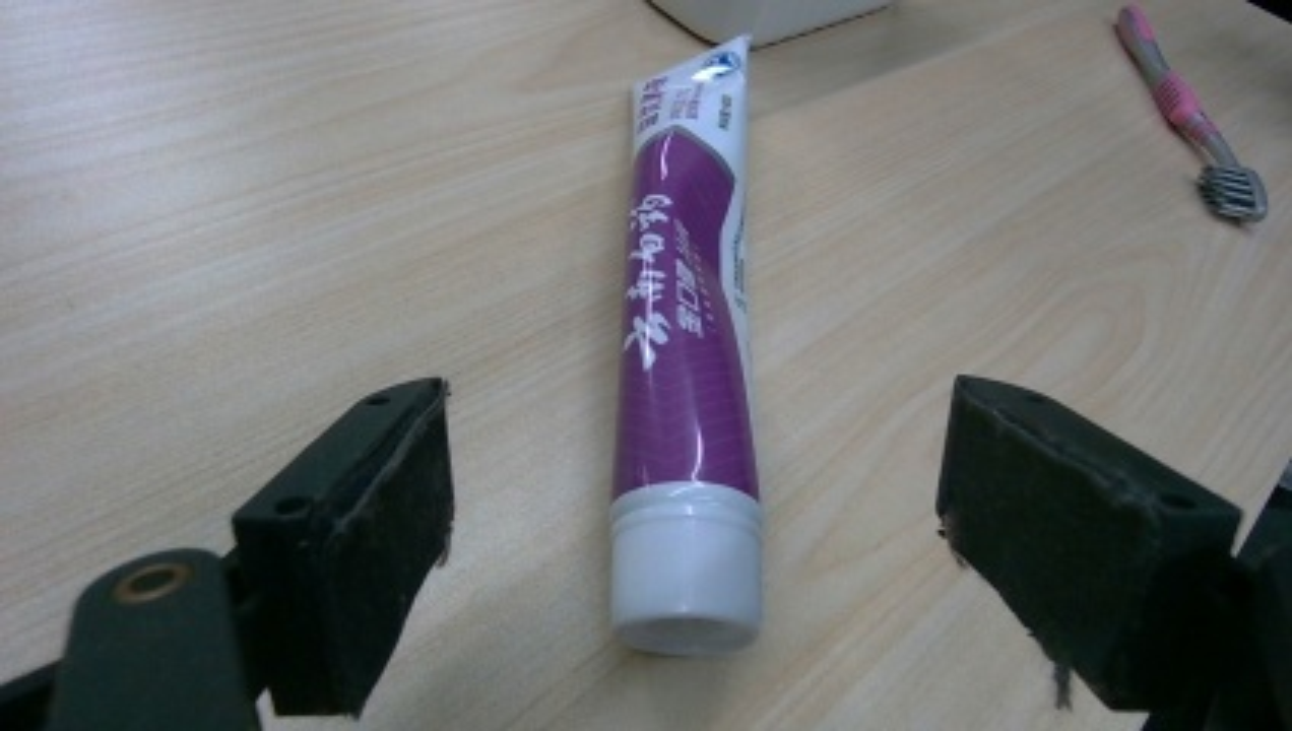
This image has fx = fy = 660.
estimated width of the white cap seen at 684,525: 0.026 m
